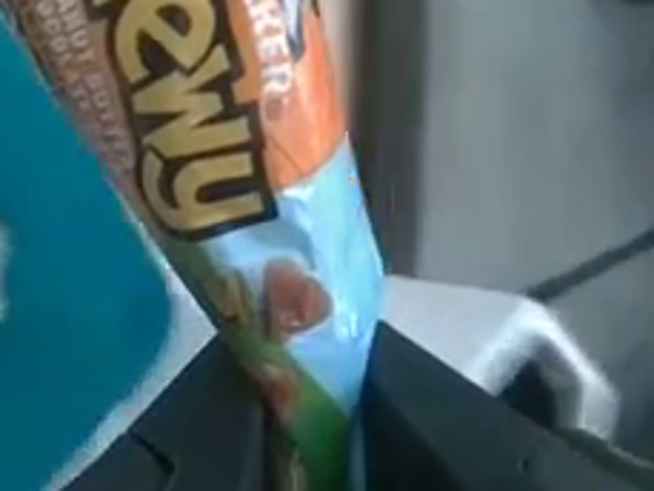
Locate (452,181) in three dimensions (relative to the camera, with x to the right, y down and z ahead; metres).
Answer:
(0.282, -0.150, 2.180)

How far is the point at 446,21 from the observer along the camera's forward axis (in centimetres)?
202.9

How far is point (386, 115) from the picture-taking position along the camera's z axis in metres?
1.924

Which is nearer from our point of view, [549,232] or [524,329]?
[524,329]

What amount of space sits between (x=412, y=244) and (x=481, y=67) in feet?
1.459

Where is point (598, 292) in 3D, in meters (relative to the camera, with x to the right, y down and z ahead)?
(0.804, 0.137, 2.920)

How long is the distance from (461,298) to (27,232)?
0.462 feet

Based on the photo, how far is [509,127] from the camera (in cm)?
233.3

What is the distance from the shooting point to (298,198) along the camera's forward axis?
0.089 m

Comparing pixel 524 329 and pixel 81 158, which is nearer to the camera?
pixel 81 158

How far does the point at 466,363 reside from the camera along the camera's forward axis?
0.282 m

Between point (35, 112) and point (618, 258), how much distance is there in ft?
9.532

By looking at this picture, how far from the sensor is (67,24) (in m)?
0.083

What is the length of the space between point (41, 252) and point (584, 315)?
273.6cm

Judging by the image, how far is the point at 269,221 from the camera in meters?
0.089

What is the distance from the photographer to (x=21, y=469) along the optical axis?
0.829 ft

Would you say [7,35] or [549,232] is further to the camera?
[549,232]
